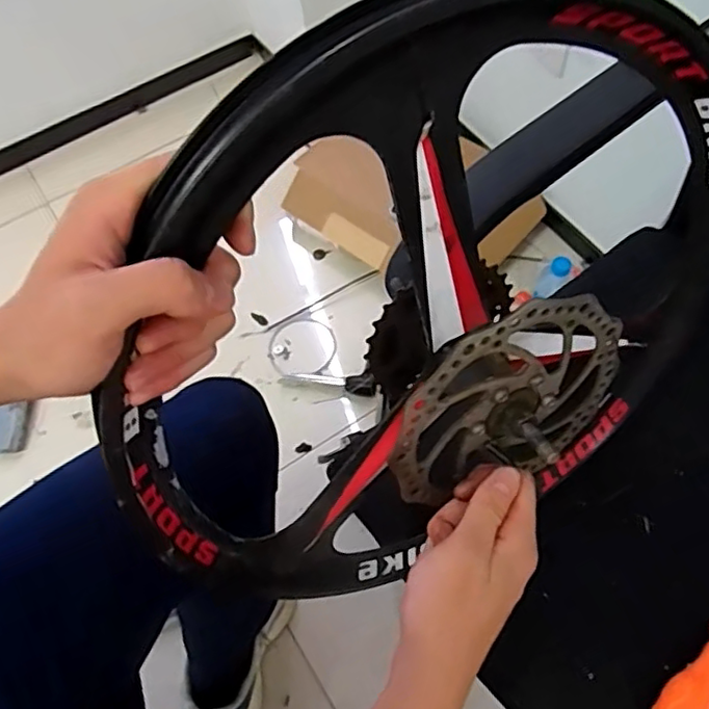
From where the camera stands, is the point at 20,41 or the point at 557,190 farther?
the point at 20,41

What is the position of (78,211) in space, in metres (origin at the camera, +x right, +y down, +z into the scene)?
(-0.105, -0.054, 0.259)

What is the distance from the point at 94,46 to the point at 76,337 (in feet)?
4.89

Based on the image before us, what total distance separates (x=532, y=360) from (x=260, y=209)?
3.470 feet

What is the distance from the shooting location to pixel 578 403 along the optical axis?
1.282ft

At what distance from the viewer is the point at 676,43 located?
303 millimetres

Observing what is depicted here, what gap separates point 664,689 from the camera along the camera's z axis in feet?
1.42

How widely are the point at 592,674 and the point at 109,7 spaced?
1.55 m

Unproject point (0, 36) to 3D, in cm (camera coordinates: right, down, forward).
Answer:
(-69.2, -62.4, 135.8)

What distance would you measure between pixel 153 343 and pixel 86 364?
0.03 meters

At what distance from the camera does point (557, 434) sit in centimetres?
40.3

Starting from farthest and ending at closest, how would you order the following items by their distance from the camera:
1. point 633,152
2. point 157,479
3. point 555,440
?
1. point 633,152
2. point 555,440
3. point 157,479

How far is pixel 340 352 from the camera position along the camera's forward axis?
1.14m

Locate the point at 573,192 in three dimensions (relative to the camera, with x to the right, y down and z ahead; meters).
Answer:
(0.391, -0.287, 1.130)

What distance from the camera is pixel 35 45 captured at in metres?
1.41

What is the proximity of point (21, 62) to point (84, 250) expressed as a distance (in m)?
1.41

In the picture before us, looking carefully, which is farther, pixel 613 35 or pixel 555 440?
pixel 555 440

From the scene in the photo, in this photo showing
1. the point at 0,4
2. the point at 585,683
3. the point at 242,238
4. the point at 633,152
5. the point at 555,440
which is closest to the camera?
the point at 242,238

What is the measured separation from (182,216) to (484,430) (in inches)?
7.73

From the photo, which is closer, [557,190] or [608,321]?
[608,321]

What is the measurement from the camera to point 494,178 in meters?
0.44

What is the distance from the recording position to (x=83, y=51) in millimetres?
1488

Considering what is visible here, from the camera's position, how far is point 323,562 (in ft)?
1.52
